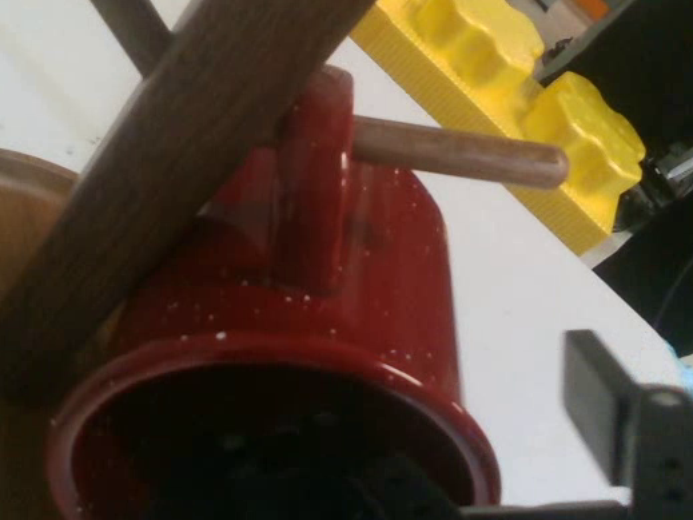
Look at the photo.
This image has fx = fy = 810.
Pick the nearer of the red mug at pixel (347, 310) and point (630, 344).
the red mug at pixel (347, 310)
If you stretched a string from point (369, 102) straight to the red mug at pixel (347, 310), how long would it be, in inches?
roughly 12.9 inches
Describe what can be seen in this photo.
A red mug with light speckles sits on a white surface, seen from close above, with wooden rods by its handle. A yellow object with a wavy, scalloped shape lies near the top right. Dark parts that look like the gripper's show at the lower right, and part of a round-edged wooden item is at the left.
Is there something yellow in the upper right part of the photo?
Yes, a wavy yellow object.
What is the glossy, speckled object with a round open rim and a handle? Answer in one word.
Mug
